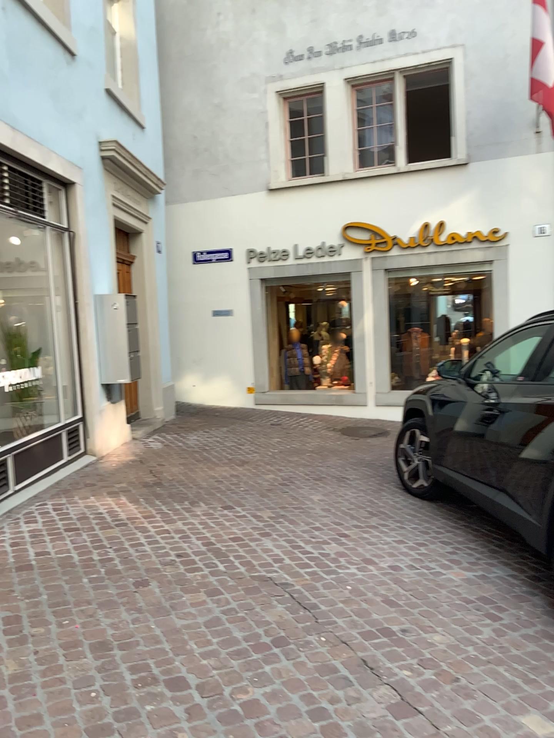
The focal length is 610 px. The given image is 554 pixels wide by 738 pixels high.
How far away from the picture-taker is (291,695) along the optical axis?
90.1 inches

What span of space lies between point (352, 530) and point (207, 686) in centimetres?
210

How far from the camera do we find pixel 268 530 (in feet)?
13.7

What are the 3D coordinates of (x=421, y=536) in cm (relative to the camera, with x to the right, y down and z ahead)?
(99, 117, 424)

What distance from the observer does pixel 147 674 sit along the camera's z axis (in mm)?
2385

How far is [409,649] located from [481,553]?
1.51 m

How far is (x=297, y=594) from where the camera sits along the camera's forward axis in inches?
125

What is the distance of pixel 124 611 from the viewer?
2885 mm

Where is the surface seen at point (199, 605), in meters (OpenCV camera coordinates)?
(-0.38, 1.16, 2.98)

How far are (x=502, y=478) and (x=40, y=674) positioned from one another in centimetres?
280

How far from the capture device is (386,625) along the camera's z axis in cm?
289

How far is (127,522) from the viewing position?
164 inches

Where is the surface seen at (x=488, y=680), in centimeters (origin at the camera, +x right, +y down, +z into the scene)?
(85, 127, 248)

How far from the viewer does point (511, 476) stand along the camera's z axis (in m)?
3.77

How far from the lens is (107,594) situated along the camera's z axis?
306 cm
